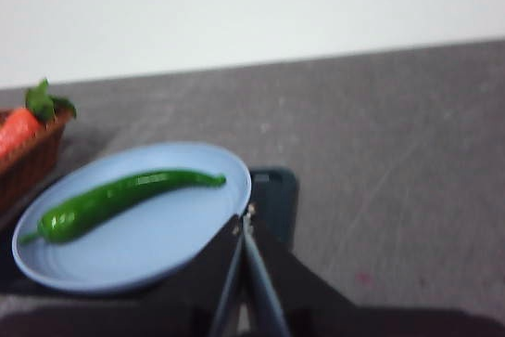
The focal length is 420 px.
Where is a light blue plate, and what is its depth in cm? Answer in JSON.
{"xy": [146, 242], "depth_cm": 34.5}
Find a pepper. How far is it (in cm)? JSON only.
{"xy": [68, 220], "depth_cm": 35.1}
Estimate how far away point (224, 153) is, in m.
0.41
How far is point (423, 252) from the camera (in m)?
0.30
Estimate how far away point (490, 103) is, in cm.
48.1
